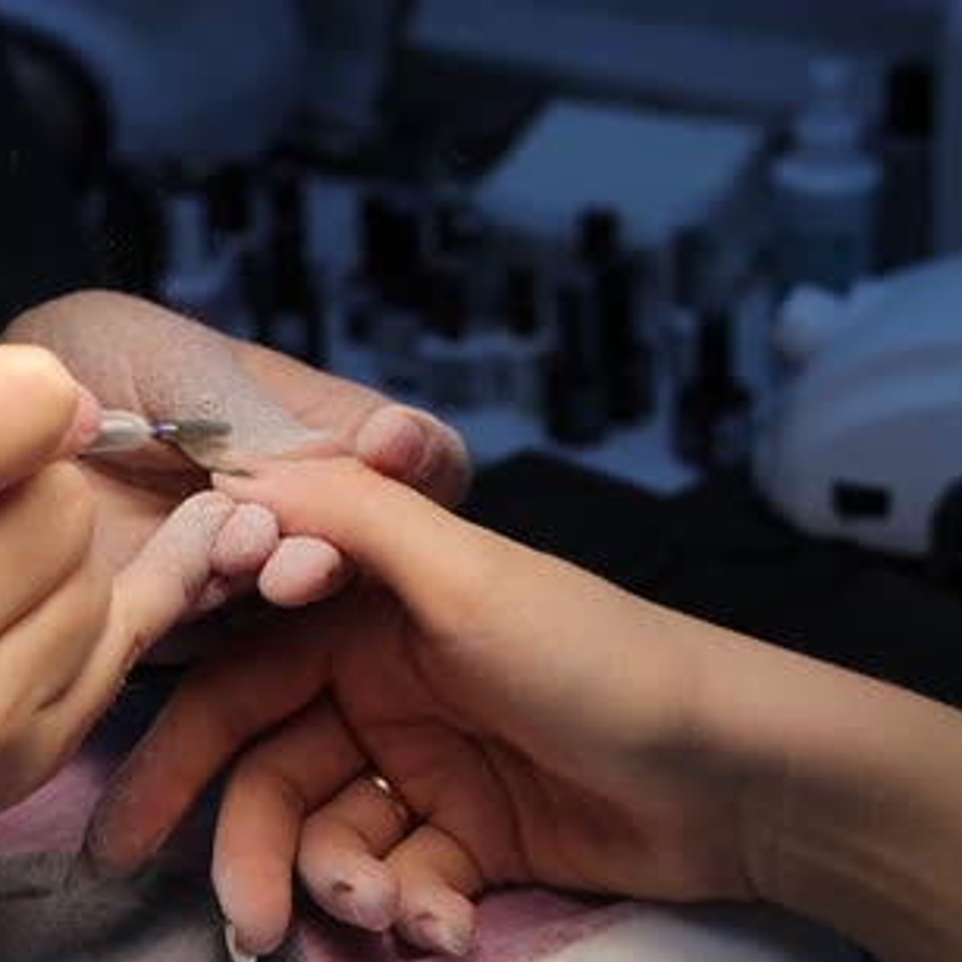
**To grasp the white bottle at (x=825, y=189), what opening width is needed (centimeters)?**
Approximately 5.2 cm.

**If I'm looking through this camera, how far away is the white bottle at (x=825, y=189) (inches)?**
I'd say 55.2 in.

